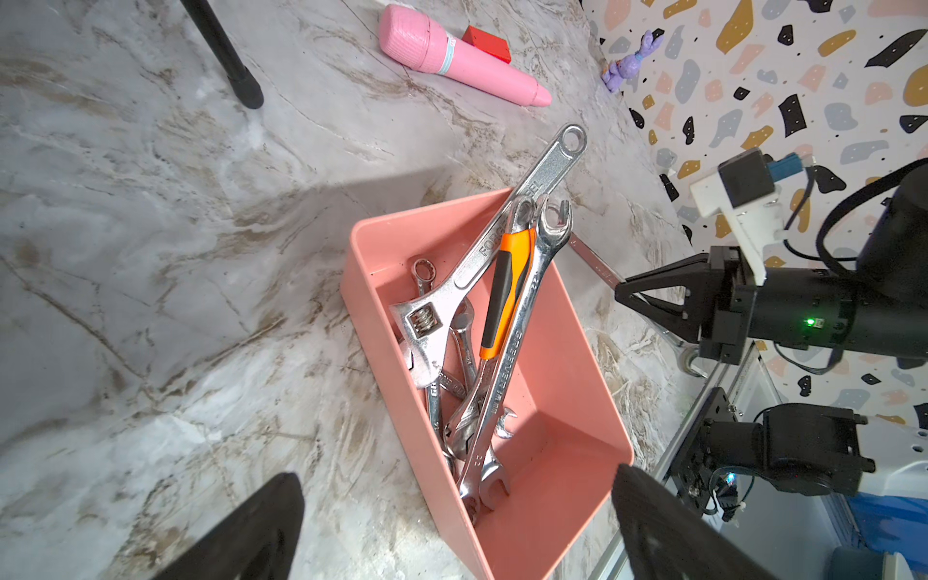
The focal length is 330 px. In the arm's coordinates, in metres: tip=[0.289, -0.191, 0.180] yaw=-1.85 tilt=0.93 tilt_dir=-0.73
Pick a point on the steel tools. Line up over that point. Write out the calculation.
Steel tools: pixel (436, 311)
Where the gripper would land: (341, 447)
Gap right in the picture ~ 0.052 m
Gap up in the picture ~ 0.091 m
Picture right, in the arm's axes = (cos(yaw), sin(yaw)) = (cos(-1.85), sin(-1.85)) = (-0.276, -0.961)
Picture up, in the arm's axes = (-sin(yaw), cos(yaw)) = (0.961, -0.276)
Move = gap right * picture right + gap up * picture up = 0.052 * (-0.276, -0.961) + 0.091 * (0.961, -0.276) = (0.073, -0.075) m
Target = tip + move = (0.289, -0.191) + (0.073, -0.075) = (0.362, -0.266) m
Distance to move = sqrt(0.073**2 + (-0.075)**2) = 0.105 m
Lined up to begin with (within 0.02 m)? 0.105 >= 0.02, so no
